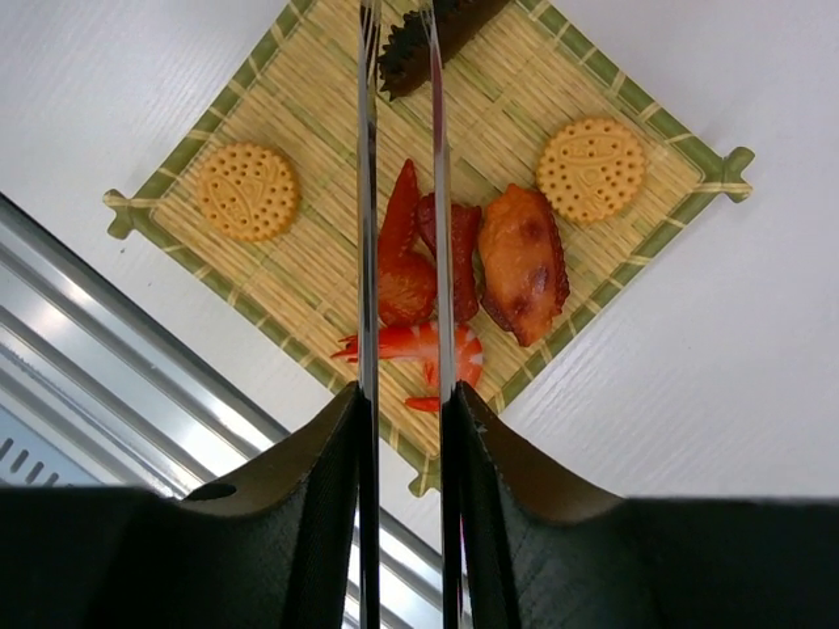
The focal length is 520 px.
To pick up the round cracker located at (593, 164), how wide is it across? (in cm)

4.7 centimetres

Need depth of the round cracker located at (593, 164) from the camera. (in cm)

23.5 centimetres

